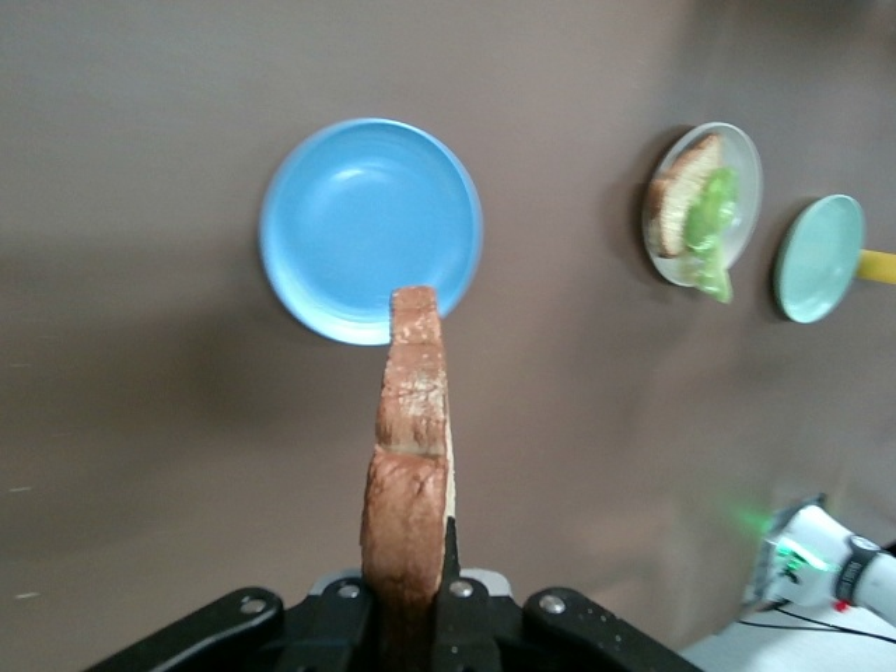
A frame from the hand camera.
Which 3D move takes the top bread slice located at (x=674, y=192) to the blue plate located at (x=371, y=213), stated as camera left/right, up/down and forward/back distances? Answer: 319 mm to the left, then 50 mm down, then 111 mm back
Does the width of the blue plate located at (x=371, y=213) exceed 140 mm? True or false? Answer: true
